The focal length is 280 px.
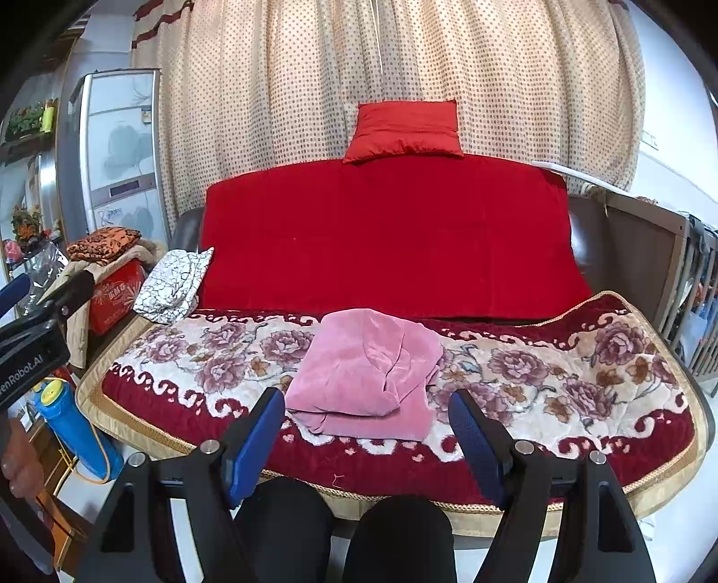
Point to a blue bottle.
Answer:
(74, 431)

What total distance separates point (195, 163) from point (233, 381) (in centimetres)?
122.0

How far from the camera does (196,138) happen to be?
982mm

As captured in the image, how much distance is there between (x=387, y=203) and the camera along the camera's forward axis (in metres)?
0.805

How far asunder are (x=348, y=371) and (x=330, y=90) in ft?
3.716

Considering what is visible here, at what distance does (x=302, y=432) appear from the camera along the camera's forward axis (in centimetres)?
41.0

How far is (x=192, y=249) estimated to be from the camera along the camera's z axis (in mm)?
1102

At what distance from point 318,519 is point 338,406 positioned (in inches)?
6.71

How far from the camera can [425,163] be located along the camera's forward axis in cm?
77.5

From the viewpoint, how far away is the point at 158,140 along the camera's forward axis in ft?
3.102

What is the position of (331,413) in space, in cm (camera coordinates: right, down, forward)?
(-4.8, 14.1, 37.9)

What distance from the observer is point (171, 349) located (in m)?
0.642

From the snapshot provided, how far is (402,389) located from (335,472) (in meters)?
0.164

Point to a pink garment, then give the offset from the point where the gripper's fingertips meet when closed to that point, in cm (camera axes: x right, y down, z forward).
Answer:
(368, 372), offset (0.5, 4.4, 25.3)

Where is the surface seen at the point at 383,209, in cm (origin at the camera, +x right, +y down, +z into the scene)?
(6.1, -32.9, 80.8)

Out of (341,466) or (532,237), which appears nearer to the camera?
(341,466)

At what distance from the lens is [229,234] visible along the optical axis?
0.934 meters

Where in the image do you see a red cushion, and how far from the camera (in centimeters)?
(404, 130), 80.9 centimeters

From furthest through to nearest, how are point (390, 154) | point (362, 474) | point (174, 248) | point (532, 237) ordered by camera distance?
point (174, 248) > point (390, 154) > point (532, 237) > point (362, 474)

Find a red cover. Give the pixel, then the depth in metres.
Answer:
[386,233], 0.804 metres

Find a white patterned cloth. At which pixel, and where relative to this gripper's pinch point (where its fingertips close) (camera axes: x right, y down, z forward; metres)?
(173, 280), offset (-0.705, -0.165, 0.705)

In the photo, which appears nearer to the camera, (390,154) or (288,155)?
(390,154)

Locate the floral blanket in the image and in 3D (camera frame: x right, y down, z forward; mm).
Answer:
(561,372), at (432, 125, 481)
